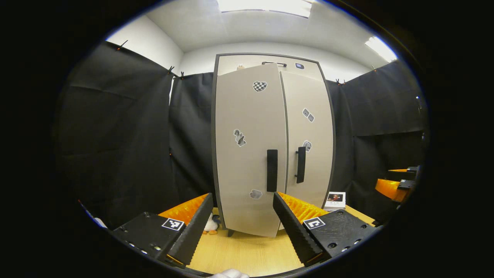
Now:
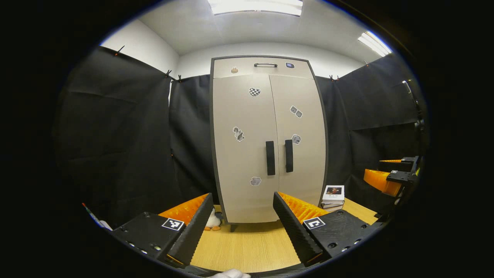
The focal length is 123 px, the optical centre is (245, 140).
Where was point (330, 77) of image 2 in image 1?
[336, 81]
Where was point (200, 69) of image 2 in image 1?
[203, 66]
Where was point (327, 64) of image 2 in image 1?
[334, 68]
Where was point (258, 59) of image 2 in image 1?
[266, 57]
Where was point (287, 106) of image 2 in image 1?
[298, 108]
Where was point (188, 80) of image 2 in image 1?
[191, 77]
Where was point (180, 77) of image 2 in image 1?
[182, 74]
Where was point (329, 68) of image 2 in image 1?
[336, 71]
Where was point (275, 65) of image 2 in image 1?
[284, 65]
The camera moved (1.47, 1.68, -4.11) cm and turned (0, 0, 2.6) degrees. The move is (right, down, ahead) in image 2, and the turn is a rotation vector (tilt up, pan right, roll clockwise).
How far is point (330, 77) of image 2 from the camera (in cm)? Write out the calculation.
Match in image 1: (336, 81)
Lens distortion: too large to triangulate
Depth by eye ≈ 99.1 cm
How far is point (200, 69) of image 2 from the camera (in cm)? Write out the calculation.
Match in image 1: (203, 66)
Lens distortion: too large to triangulate
Depth by eye ≈ 156.1 cm
